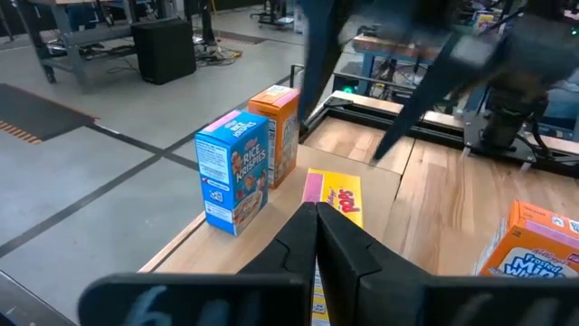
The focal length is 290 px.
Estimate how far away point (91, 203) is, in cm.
164.8
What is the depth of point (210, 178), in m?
0.299
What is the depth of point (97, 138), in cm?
223.9
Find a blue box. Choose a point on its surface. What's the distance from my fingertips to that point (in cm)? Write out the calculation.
Where the fingertips would meet: pixel (318, 216), depth: about 11.0 cm
Blue box: pixel (234, 170), depth: about 28.3 cm
Ahead = object depth - fingertip depth = 28.3 - 11.0 = 17.3 cm
Right of the fingertips: about -6.5 cm
Down from the fingertips: about -1.4 cm
Straight-line distance = sqrt(ahead^2 + right^2 + down^2) = sqrt(17.3^2 + (-6.5)^2 + (-1.4)^2) = 18.5 cm
